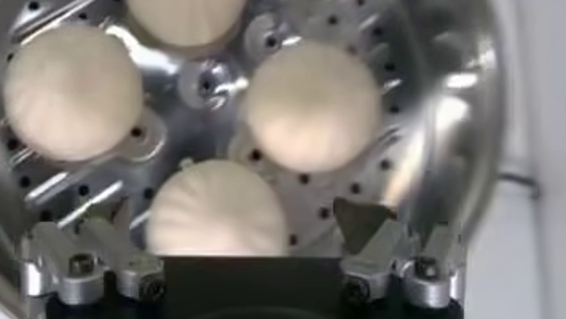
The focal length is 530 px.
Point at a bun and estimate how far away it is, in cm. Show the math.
Position in the image: (217, 216)
Opposite edges: (150, 208), (283, 208)
Span in pixels = 283 − 150 = 133 px
Physical span ≈ 6.9 cm
Distance from the camera = focal length × physical span ÷ span in pixels = 530 × 6.9 ÷ 133 = 27.5 cm
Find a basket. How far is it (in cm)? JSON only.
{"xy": [429, 27], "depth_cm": 30.0}
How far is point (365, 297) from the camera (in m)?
0.151
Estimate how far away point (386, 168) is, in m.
0.317
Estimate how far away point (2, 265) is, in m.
0.249
